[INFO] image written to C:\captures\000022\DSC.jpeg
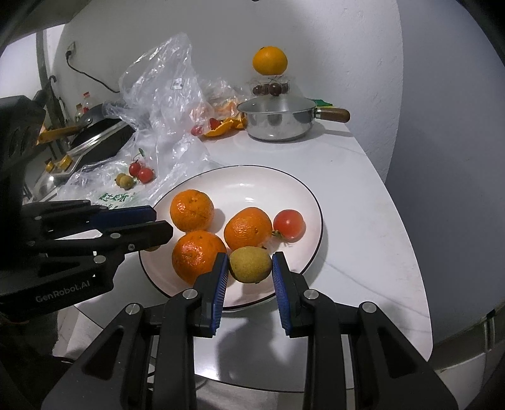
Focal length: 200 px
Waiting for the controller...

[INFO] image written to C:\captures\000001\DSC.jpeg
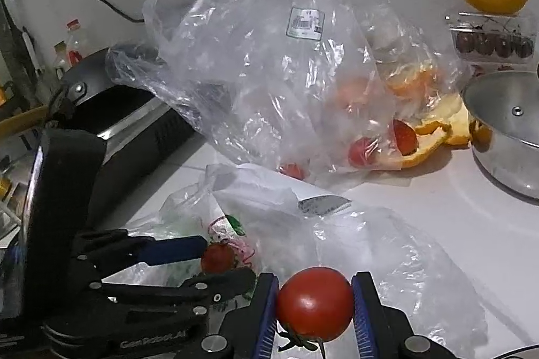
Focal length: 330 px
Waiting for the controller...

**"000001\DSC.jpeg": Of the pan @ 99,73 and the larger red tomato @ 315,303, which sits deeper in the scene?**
The pan is the more distant one.

